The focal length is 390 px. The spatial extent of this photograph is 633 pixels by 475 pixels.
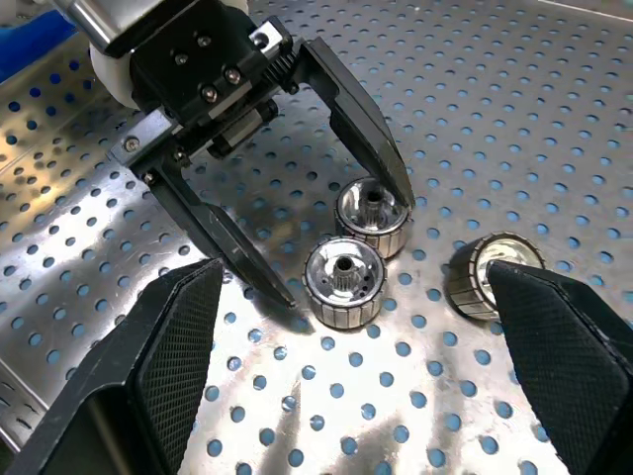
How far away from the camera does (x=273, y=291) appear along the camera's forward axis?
0.500 feet

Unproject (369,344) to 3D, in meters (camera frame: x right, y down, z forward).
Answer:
(0.026, 0.048, 0.178)

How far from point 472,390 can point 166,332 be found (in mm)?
143

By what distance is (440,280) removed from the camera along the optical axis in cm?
19.1

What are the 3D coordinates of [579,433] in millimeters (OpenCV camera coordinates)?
(47, 34, 68)

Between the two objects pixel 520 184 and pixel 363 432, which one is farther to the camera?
pixel 520 184

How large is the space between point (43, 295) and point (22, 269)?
2.1 centimetres

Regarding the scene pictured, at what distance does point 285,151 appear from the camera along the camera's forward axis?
0.780ft

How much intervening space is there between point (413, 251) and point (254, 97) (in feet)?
0.353

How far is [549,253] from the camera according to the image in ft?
0.635

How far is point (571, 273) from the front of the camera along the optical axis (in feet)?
0.618

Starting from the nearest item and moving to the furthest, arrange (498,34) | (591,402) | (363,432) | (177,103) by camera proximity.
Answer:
1. (591,402)
2. (177,103)
3. (363,432)
4. (498,34)

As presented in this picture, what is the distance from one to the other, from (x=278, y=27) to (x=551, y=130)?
0.591 ft

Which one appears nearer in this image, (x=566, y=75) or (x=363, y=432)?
(x=363, y=432)

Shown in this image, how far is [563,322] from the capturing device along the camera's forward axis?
7.3 centimetres

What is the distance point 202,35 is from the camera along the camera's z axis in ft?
0.426

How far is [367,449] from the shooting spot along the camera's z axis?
0.157 m

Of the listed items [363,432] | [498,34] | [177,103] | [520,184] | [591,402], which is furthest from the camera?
[498,34]

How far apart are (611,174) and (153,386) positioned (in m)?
0.248

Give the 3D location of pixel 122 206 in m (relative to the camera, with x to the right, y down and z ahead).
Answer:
(-0.111, -0.019, 0.225)

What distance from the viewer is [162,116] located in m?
0.133

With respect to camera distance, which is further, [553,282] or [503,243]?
[503,243]

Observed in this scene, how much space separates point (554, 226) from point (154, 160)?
0.193 metres
